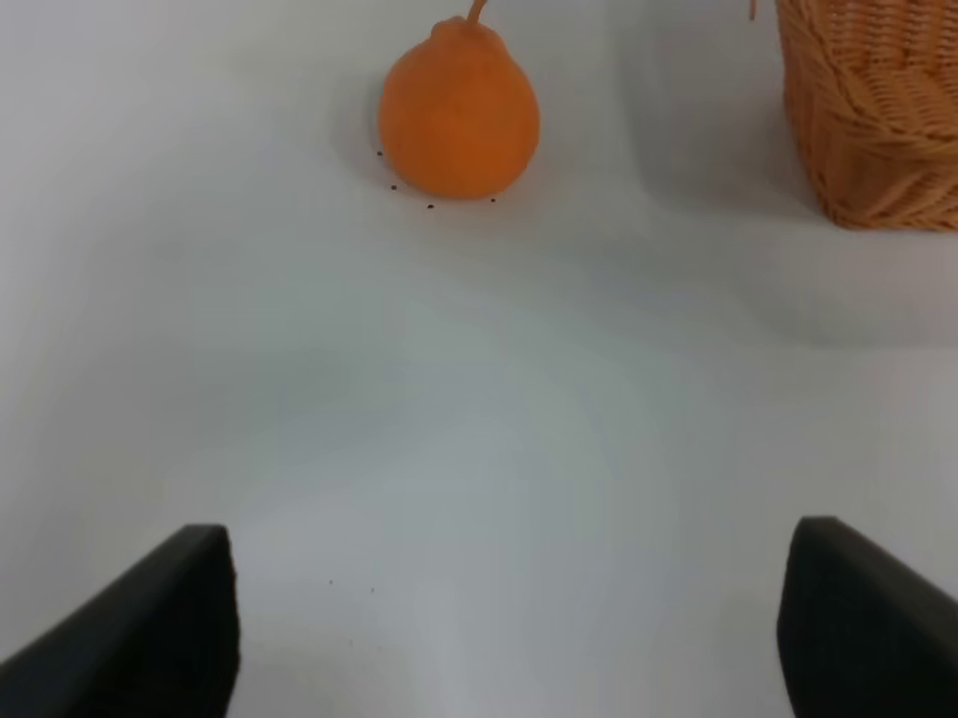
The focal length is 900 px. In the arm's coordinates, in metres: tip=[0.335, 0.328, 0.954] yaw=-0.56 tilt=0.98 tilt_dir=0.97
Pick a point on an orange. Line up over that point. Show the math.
Orange: pixel (458, 117)
Going straight down, the gripper lands: below the picture
Offset right in the picture ≈ -0.003 m
Offset up in the picture ≈ 0.303 m
Picture right, in the arm's axes = (cos(yaw), sin(yaw)) = (cos(-0.56), sin(-0.56)) = (0.847, -0.531)
Picture up, in the arm's axes = (-sin(yaw), cos(yaw)) = (0.531, 0.847)
Move = offset right * picture right + offset up * picture up = -0.003 * (0.847, -0.531) + 0.303 * (0.531, 0.847) = (0.158, 0.258) m
Goal = tip + move = (0.335, 0.328) + (0.158, 0.258) = (0.493, 0.586) m
Length of the move = sqrt(0.158^2 + 0.258^2) = 0.303 m
Already lined up (within 0.02 m)? 0.303 >= 0.02, so no
